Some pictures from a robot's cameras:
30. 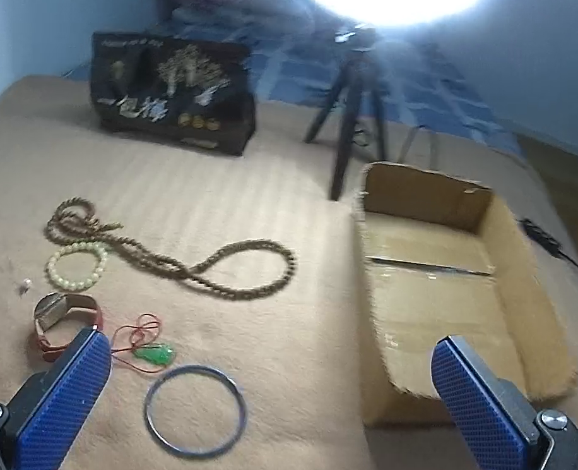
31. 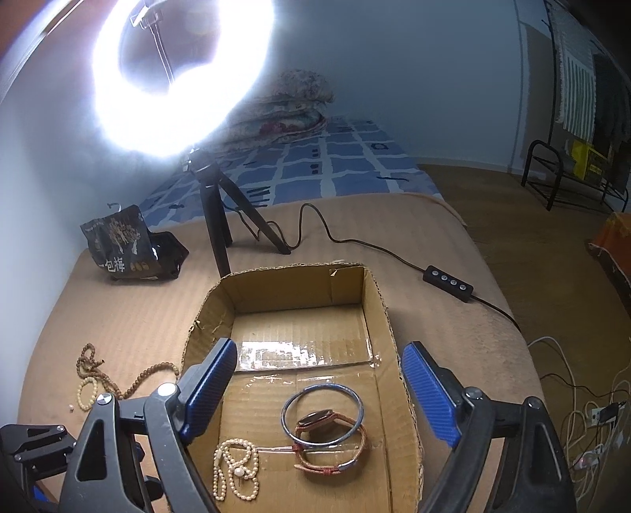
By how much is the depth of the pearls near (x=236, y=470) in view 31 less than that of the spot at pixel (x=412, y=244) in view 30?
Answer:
251 millimeters
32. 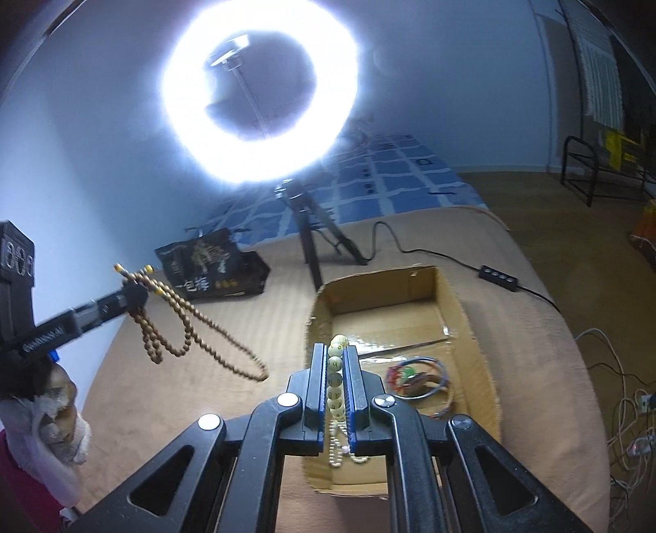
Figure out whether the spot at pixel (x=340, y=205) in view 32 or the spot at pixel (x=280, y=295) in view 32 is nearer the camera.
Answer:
the spot at pixel (x=280, y=295) in view 32
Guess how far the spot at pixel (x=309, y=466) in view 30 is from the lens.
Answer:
228 millimeters
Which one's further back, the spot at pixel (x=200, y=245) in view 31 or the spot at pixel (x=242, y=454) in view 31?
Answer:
the spot at pixel (x=200, y=245) in view 31
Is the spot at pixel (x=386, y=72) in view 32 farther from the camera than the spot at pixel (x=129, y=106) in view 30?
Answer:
yes
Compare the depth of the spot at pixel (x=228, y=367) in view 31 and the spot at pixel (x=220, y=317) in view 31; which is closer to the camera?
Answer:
the spot at pixel (x=228, y=367) in view 31
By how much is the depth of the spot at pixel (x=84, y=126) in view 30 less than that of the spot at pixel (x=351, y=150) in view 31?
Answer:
258 millimeters
